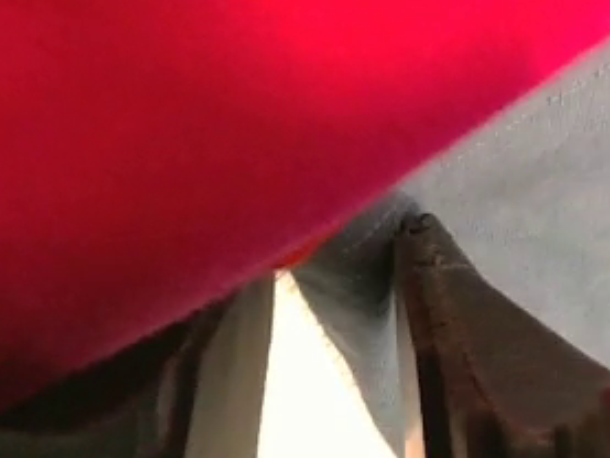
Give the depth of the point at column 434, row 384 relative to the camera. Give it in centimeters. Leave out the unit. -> 8.1
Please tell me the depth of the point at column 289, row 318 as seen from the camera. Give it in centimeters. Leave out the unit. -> 15.9
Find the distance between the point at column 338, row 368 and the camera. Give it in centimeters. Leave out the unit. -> 16.6
